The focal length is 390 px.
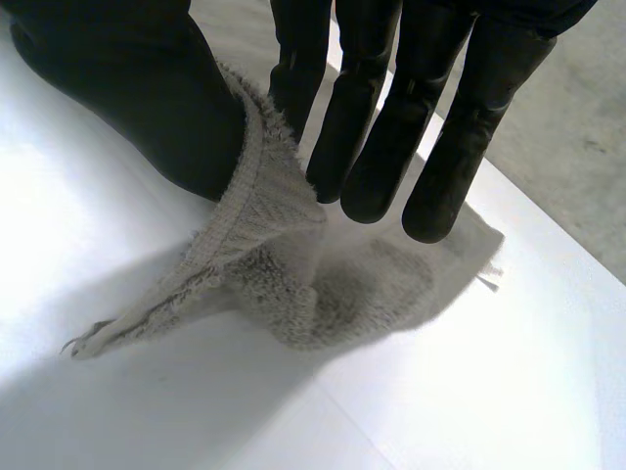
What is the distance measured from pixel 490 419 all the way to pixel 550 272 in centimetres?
25.7

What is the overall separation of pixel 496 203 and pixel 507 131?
130 mm

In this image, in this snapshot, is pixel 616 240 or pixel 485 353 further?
pixel 616 240

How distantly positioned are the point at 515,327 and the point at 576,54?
0.42m

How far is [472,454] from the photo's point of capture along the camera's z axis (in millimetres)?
210

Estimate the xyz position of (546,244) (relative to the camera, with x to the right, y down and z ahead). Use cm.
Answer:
(30.8, 1.6, 49.8)

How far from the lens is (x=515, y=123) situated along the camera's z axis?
0.57 m

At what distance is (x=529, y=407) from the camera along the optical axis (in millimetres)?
259

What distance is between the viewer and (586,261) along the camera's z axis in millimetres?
538

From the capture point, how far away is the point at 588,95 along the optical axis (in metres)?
0.52

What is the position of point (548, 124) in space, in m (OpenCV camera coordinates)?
(0.345, -0.155, 0.553)

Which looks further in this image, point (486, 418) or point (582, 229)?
point (582, 229)

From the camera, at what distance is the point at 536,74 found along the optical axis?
0.54 meters

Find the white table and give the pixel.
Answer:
(147, 411)

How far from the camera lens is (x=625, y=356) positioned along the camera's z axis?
396mm

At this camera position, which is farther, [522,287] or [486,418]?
[522,287]

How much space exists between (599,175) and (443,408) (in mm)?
497

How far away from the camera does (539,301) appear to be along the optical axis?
362mm
